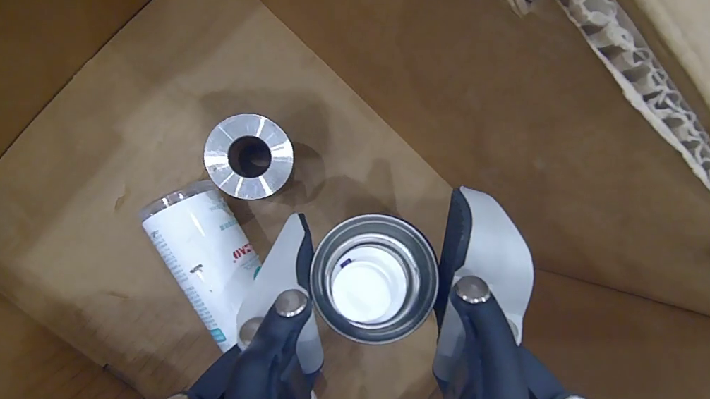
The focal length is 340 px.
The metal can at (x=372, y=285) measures 1.5 inches across.
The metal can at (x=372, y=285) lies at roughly 4.0 inches from the camera.
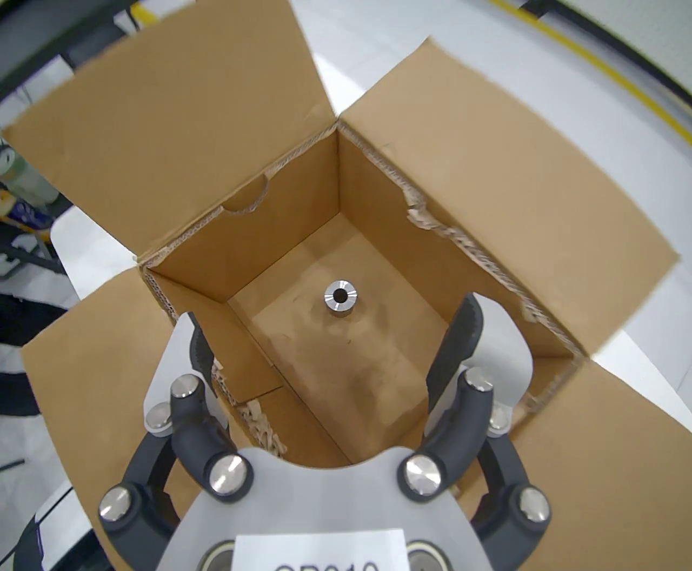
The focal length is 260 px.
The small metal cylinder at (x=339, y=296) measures 1.6 inches across.
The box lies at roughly 8.4 inches from the camera.
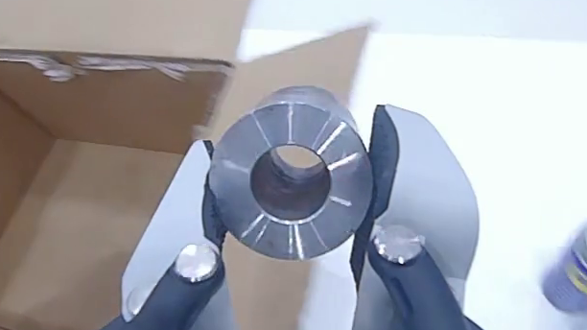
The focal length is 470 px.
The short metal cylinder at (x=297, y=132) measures 1.5 inches across.
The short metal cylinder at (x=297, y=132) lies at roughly 4.4 inches from the camera.
